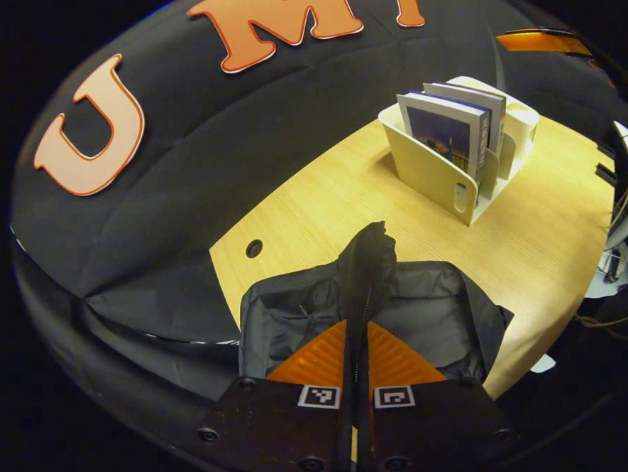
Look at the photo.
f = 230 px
Input: Distance from camera: which is greater, the spot at (x=508, y=336) or the spot at (x=330, y=390)?
Output: spot at (x=508, y=336)
Input: Which is closer to the camera if you compare the spot at (x=179, y=158) and the spot at (x=458, y=247)?
Output: spot at (x=458, y=247)
Input: For the spot at (x=266, y=114) and the spot at (x=280, y=326), whose distance to the camera is larger?
Output: spot at (x=266, y=114)
Input: How far off is the spot at (x=295, y=387) from whoever took this picture, in cm? Number only.
Output: 6.9
